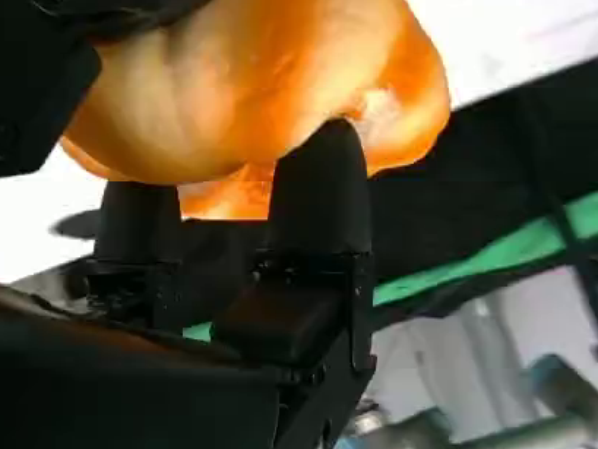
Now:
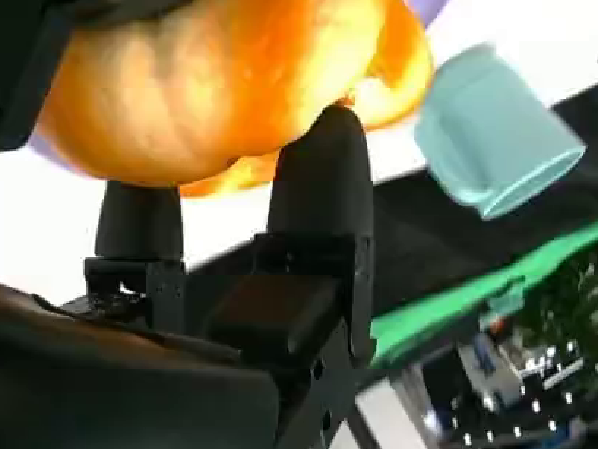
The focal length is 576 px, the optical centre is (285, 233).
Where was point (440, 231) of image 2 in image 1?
out of view
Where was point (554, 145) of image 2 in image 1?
out of view
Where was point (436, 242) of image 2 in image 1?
out of view
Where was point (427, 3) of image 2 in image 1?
out of view
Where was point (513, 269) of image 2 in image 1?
out of view
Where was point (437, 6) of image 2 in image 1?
out of view
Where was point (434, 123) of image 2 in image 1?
out of view
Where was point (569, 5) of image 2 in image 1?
out of view
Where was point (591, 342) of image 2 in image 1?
out of view
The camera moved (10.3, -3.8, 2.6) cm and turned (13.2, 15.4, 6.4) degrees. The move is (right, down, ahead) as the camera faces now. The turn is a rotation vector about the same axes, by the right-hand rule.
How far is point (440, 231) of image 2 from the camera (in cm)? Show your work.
Same point in image 1: out of view, so can't triangulate
Depth by eye ≈ 84.6 cm
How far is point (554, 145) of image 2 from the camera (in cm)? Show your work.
Same point in image 1: out of view, so can't triangulate
Depth by eye ≈ 34.8 cm
